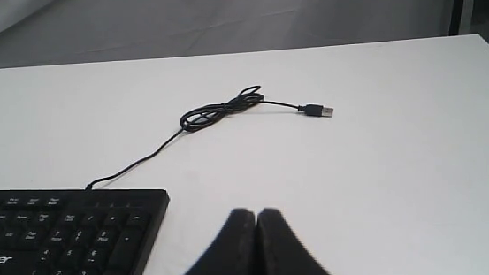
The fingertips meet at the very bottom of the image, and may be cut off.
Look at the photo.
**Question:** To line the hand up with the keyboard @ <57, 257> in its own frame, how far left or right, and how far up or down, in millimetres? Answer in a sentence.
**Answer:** The alignment correction needed for the keyboard @ <57, 257> in the end effector's frame is 142 millimetres left and 121 millimetres down.

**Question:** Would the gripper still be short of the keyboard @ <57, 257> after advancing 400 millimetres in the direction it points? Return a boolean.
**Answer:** false

